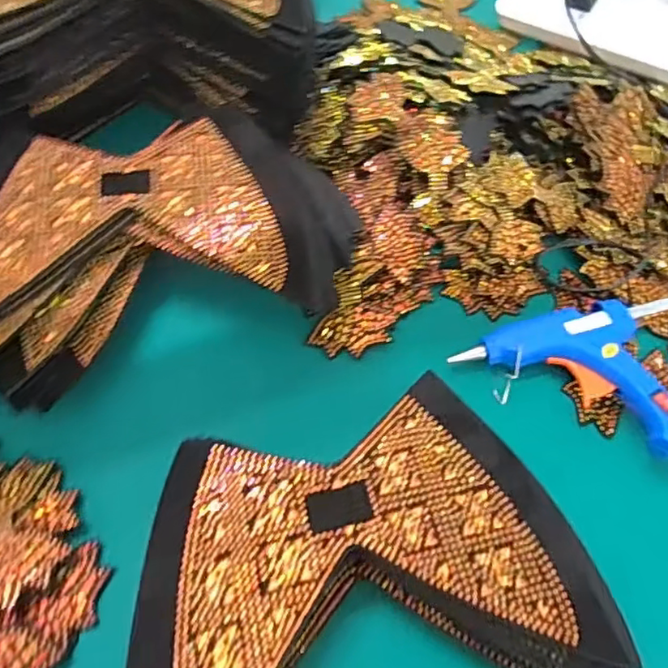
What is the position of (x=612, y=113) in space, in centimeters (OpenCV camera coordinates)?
(22.1, -17.5, 45.5)

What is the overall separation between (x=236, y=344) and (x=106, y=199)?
0.122 metres

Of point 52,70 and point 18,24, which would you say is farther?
point 52,70

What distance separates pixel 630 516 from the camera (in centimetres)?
37.6

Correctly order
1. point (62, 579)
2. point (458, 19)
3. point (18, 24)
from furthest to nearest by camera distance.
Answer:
point (458, 19)
point (18, 24)
point (62, 579)

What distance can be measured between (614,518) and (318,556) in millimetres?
200

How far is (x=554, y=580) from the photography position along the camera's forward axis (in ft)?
0.954

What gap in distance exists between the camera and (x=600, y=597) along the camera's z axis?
28.6 centimetres

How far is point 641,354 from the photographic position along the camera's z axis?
1.319 ft

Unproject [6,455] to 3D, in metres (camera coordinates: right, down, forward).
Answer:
(-0.190, 0.069, 0.360)

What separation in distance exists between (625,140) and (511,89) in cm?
9.7

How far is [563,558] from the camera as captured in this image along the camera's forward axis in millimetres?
294

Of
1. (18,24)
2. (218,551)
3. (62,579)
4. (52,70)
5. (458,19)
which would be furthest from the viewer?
(458,19)

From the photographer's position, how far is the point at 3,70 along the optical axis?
0.388 metres

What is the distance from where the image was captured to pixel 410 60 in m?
0.470

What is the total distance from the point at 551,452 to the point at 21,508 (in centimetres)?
31.2

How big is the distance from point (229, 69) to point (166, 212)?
15.5cm

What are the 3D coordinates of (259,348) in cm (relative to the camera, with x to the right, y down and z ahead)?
(-4.9, 0.9, 40.1)

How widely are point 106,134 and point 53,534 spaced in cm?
31.9

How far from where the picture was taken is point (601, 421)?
379 millimetres

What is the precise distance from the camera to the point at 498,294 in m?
0.423

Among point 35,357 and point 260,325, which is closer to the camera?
point 35,357
